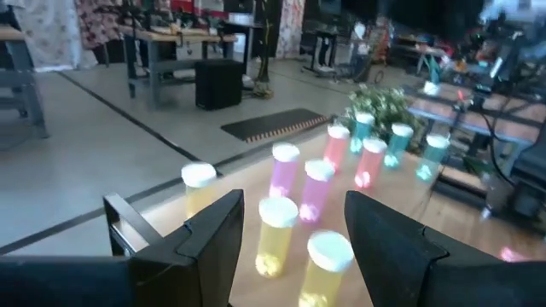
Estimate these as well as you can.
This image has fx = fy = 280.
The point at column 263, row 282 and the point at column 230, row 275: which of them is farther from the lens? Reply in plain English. I'd go with the point at column 263, row 282.
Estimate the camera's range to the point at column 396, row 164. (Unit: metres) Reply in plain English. Somewhere near 0.42m.
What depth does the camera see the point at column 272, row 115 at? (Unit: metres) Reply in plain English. It's roughly 3.49m from the lens.
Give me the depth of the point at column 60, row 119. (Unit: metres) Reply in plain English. It's roughly 2.63m from the lens.
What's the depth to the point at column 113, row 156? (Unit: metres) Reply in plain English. About 2.18m.
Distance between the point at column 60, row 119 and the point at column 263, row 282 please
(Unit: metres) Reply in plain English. Around 3.21m, point to point.
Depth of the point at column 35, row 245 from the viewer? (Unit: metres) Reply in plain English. I'd estimate 1.35m.
